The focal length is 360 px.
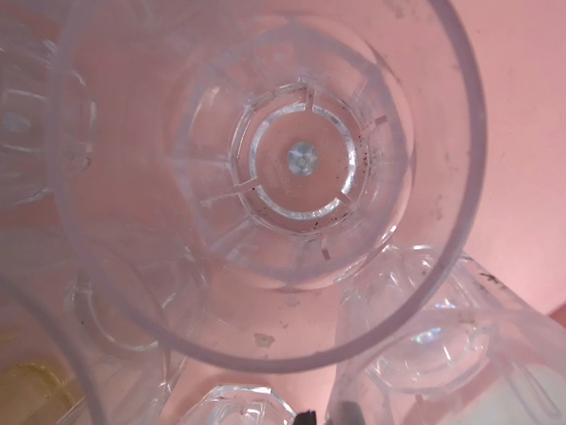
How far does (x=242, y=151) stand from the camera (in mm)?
160

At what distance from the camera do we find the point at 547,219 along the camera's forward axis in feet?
0.47

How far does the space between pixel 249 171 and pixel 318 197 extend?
0.03m

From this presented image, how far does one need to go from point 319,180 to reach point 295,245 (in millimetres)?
29

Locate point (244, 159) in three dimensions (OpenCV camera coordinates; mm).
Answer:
(-16, -21, 160)

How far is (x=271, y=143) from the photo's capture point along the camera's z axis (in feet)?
0.52

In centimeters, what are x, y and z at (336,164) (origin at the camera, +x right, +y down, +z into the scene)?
(2.4, -1.9, 15.5)

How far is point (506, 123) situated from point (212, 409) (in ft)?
0.59

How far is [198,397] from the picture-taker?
0.568ft

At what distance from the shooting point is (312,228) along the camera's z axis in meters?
0.16

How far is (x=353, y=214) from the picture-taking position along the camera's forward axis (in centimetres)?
15.5

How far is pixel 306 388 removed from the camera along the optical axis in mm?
166

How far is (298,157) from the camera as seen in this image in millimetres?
157

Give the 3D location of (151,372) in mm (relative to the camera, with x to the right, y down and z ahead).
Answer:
(-61, 71, 175)

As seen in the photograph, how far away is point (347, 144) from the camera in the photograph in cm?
15.3
